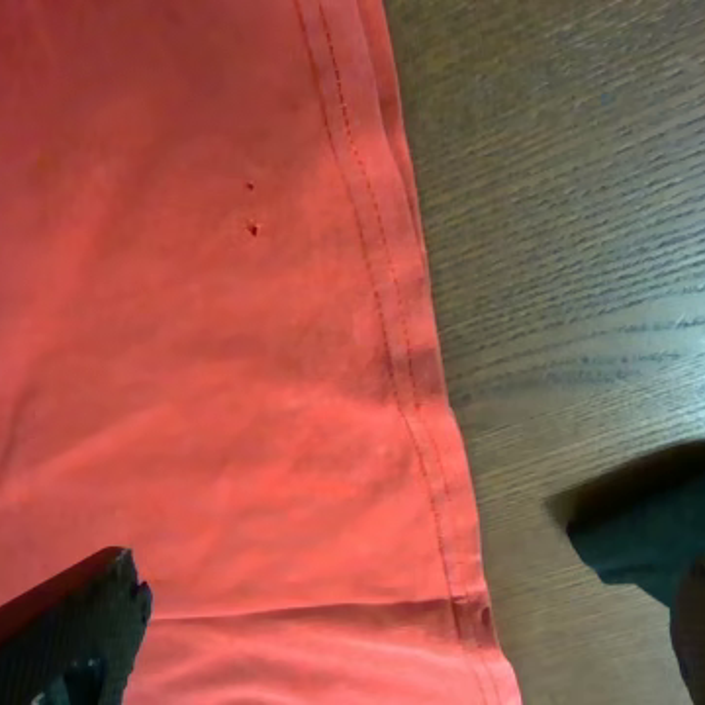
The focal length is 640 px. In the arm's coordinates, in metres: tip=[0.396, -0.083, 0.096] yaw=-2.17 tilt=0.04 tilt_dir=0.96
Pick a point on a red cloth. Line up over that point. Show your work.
Red cloth: at (114, 345)
Going straight down, the gripper lands at: (422, 323)
Error right in the image: about -0.094 m
Error up in the image: about -0.010 m
Image right, in the arm's axes = (cos(yaw), sin(yaw)) = (cos(-2.17), sin(-2.17)) = (-0.564, -0.826)
Image up, in the arm's axes = (-sin(yaw), cos(yaw)) = (0.826, -0.564)
Move = error right * image right + error up * image up = -0.094 * (-0.564, -0.826) + (-0.010) * (0.826, -0.564) = (0.045, 0.083) m
Goal = tip + move = (0.396, -0.083) + (0.045, 0.083) = (0.441, 0.000) m
Length of the move = sqrt(0.045^2 + 0.083^2) = 0.094 m
Lined up already (within 0.02 m)? 0.094 >= 0.02, so no
